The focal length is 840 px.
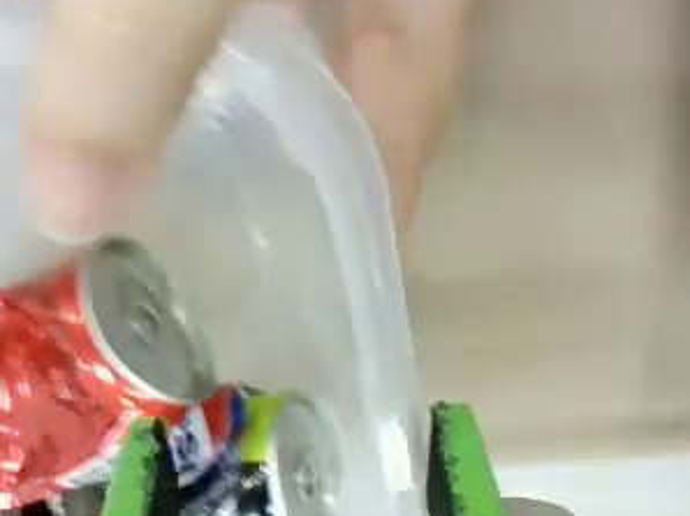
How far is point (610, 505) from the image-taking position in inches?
15.18

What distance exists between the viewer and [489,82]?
307 millimetres

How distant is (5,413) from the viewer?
8.04 inches

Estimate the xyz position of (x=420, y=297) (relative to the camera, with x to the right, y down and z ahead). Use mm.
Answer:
(32, 16, 351)

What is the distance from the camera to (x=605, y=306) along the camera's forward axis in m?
0.343

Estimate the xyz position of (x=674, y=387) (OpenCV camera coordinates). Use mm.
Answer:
(149, 58, 357)

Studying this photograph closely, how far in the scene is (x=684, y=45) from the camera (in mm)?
291

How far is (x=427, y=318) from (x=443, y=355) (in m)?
0.020

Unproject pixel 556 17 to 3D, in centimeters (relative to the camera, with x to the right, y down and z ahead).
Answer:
(7.8, -8.8, 29.3)

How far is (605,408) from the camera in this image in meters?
0.365

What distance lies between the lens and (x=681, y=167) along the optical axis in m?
0.312

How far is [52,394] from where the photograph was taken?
0.668 feet

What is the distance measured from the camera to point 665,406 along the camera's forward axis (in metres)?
0.362
